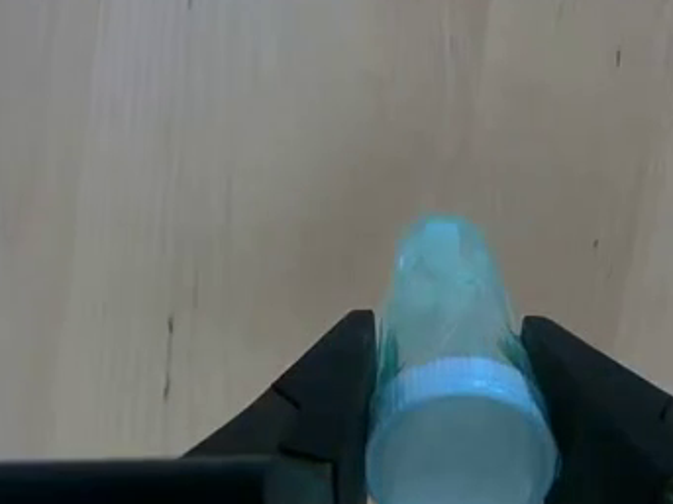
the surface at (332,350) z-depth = 0.088 m
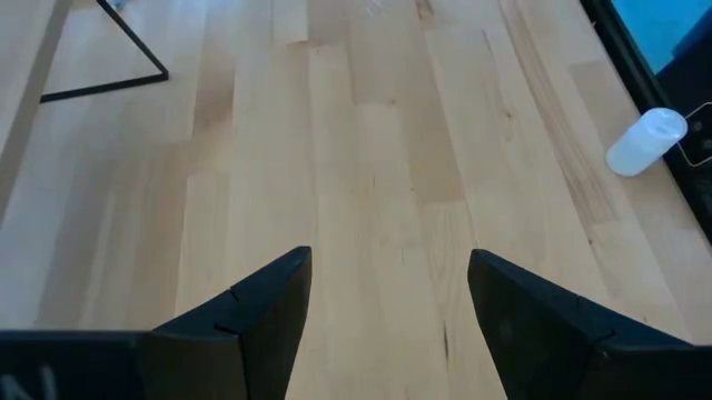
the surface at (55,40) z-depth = 0.289 m
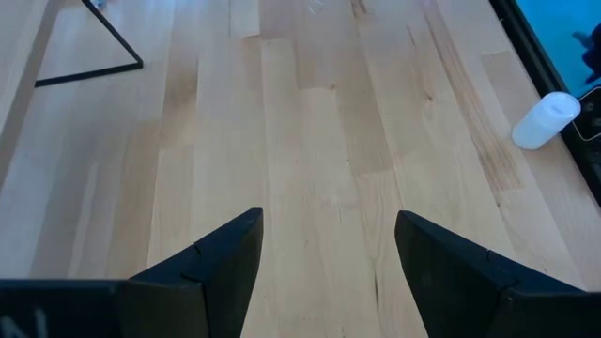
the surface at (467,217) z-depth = 0.311 m
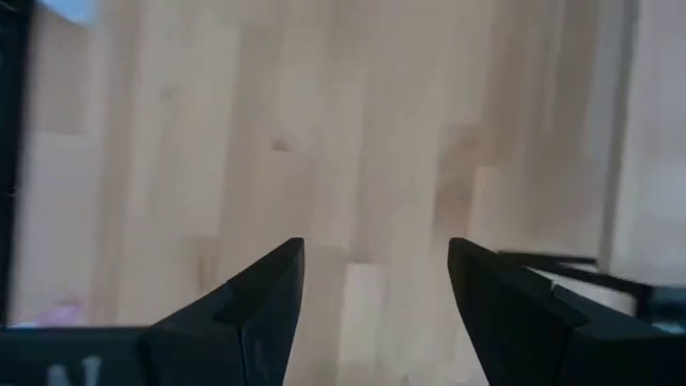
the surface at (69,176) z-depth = 0.345 m
